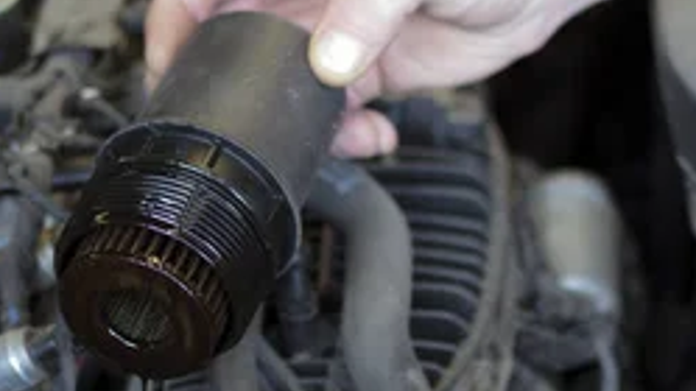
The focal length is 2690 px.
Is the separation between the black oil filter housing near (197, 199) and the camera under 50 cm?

nope

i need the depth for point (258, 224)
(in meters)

0.949 m, roughly.

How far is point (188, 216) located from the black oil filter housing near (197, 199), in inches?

About 0.3 in.

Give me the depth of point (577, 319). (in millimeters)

1198 mm, roughly.

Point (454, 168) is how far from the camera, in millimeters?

It's about 1172 mm away.

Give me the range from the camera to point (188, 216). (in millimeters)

Looks like 932 mm.

